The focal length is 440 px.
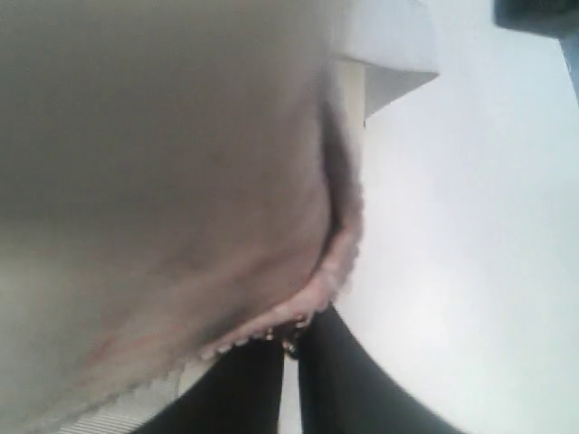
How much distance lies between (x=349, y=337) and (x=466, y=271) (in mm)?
271

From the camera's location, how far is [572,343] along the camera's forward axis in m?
0.377

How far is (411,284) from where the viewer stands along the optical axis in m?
0.301

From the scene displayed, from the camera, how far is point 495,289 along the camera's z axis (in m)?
0.344

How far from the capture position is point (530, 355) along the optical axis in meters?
0.347

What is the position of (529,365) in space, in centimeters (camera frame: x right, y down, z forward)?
(18.4, 12.9, 34.3)

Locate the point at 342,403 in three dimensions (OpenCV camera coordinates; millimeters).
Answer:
(8, 31, 68)

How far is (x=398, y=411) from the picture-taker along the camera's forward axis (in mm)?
66

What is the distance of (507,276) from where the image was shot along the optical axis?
0.355 meters

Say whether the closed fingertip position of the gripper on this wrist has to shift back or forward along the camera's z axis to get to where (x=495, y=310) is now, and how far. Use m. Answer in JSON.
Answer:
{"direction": "forward", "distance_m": 0.219}

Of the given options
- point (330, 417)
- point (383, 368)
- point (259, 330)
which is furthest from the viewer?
point (383, 368)

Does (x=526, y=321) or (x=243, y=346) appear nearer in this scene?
(x=243, y=346)

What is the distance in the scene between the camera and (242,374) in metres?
0.076

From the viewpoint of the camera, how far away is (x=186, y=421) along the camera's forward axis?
61 mm

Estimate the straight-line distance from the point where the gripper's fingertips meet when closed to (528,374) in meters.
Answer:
0.303

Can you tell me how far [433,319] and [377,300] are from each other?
0.049 metres

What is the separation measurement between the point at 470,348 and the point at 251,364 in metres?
0.283

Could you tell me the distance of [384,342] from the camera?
27.9 centimetres

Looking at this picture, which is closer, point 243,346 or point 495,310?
point 243,346

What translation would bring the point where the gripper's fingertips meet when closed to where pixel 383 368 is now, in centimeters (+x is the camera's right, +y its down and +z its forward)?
(5.7, 7.3, 15.5)

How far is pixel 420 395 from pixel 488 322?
86 millimetres

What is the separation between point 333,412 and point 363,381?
0.011 m

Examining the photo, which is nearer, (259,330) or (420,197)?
(259,330)

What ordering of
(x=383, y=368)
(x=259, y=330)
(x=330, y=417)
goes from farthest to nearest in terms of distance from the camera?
(x=383, y=368), (x=259, y=330), (x=330, y=417)

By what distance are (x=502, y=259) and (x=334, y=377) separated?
1.066 feet

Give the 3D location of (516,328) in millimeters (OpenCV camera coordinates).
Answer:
(175, 101, 346)
